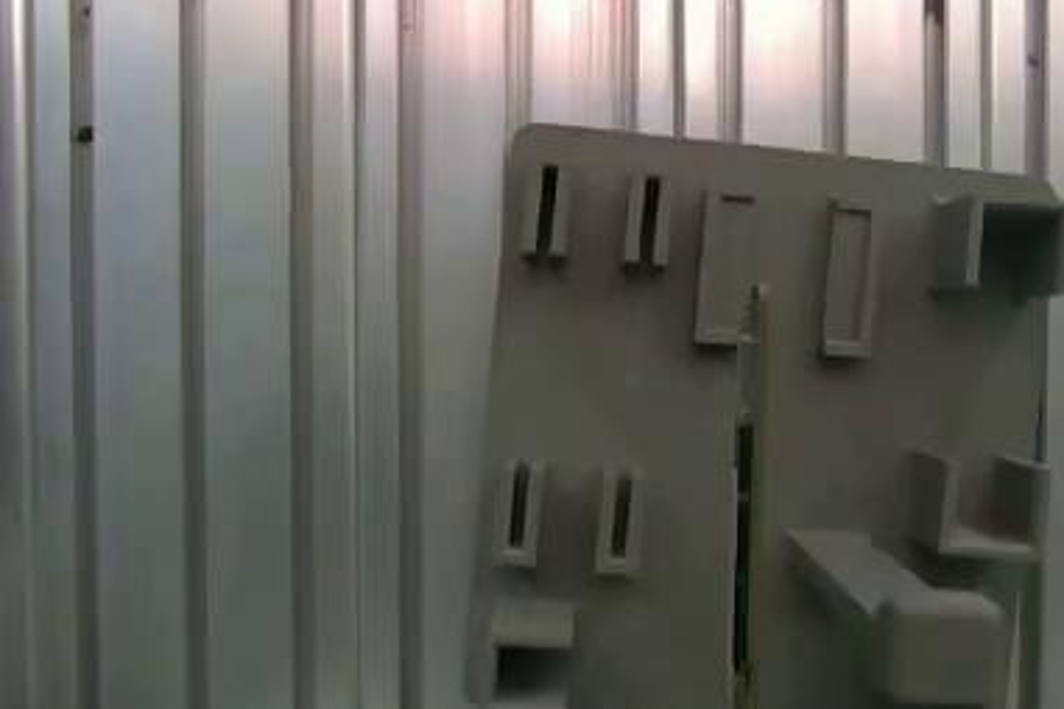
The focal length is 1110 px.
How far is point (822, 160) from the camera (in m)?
0.411
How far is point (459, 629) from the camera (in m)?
0.414
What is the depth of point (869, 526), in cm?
41.6
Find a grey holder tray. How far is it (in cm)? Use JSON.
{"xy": [909, 274], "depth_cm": 41.5}
